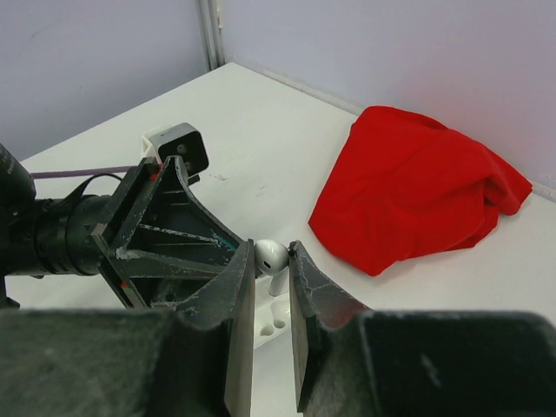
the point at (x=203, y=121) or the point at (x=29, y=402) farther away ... The point at (x=203, y=121).
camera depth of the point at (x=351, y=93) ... 22.8 inches.
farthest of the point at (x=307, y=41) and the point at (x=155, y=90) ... The point at (x=155, y=90).
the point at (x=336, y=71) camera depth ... 22.6 inches.
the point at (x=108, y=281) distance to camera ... 7.9 inches.
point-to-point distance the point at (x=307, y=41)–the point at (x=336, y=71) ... 2.9 inches.
